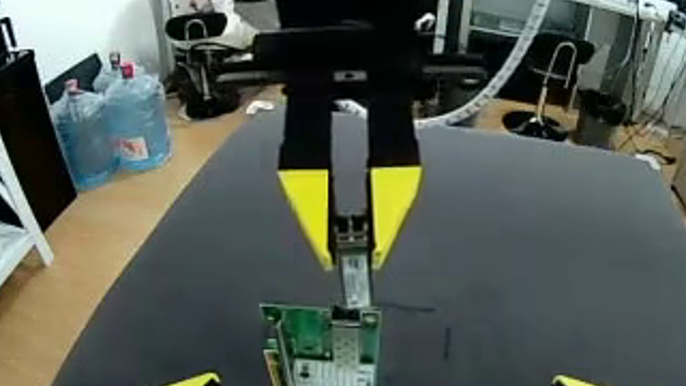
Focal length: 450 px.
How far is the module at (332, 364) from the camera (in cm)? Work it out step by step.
Physical span ≈ 6.6 cm
Edges: (266, 362), (376, 366)
Apparent span = √((376 − 266)² + (366 − 362)²) = 110 px
Distance = focal length × physical span ÷ apparent span = 450 × 6.6 ÷ 110 = 27.0 cm
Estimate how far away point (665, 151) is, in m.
2.28
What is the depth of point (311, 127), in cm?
20.8
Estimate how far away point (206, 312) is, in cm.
40.4
